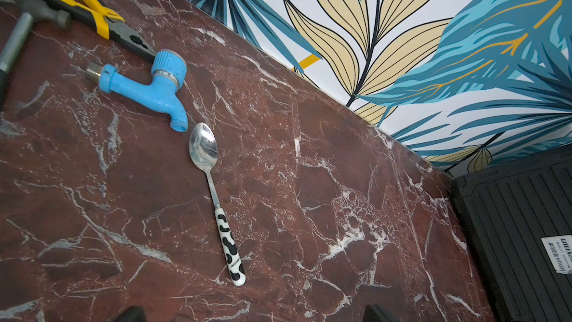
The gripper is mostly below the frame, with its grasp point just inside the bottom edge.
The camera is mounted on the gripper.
- the cow-patterned spoon at (211, 178) left-right relation to gripper: Left.
- forward reach from the gripper tips to the cow-patterned spoon at (211, 178): 19.2 cm.
